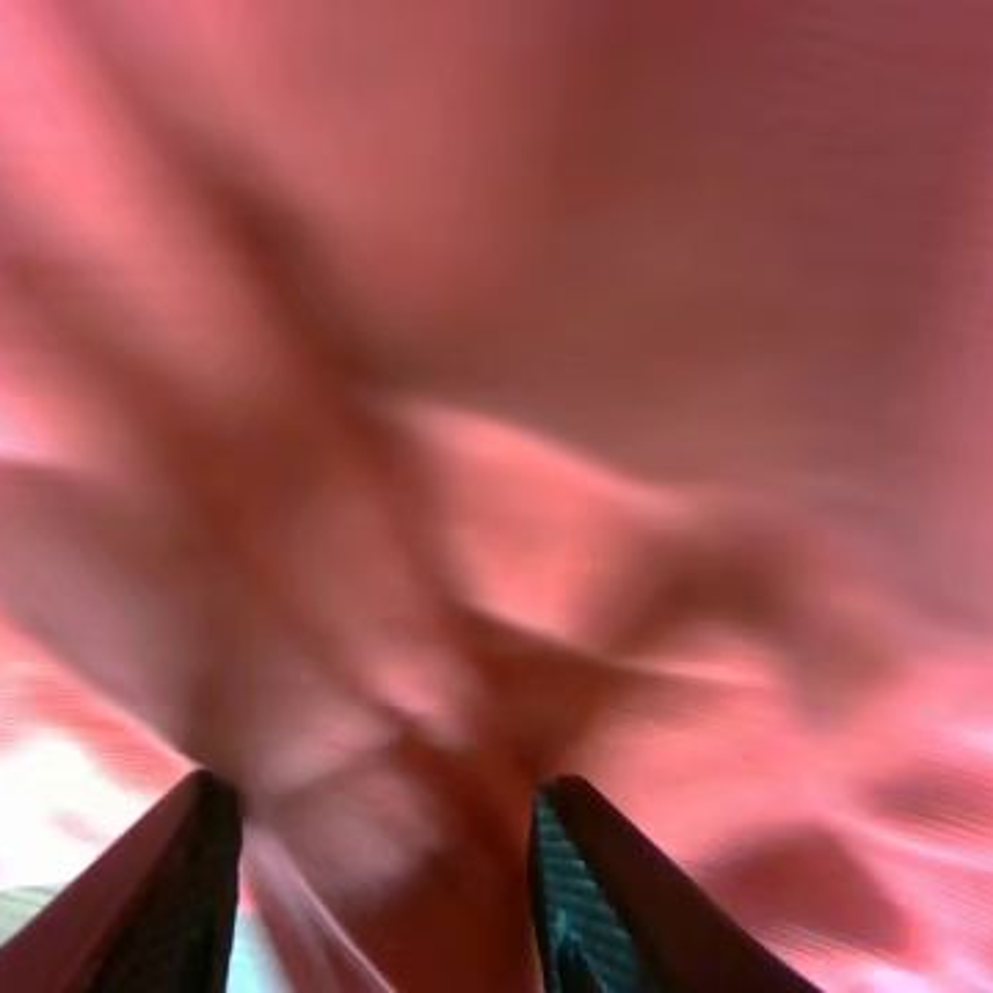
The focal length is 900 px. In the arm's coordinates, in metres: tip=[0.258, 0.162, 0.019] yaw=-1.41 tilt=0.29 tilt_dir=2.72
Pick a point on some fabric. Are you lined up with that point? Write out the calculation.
Fabric: pixel (384, 404)
Spot straight below the gripper: (406, 680)
Gap right in the image ≈ -0.003 m
Gap up in the image ≈ 0.037 m
Image right, in the arm's axes = (cos(yaw), sin(yaw)) = (cos(-1.41), sin(-1.41)) = (0.160, -0.987)
Image up, in the arm's axes = (-sin(yaw), cos(yaw)) = (0.987, 0.160)
Move = gap right × image right + gap up × image up = -0.003 × (0.160, -0.987) + 0.037 × (0.987, 0.160) = (0.036, 0.009) m
New position = tip + move = (0.258, 0.162) + (0.036, 0.009) = (0.294, 0.171) m
Distance to move = √(0.036² + 0.009²) = 0.037 m
Lined up (within 0.02 m)? 0.037 ≥ 0.02, so no
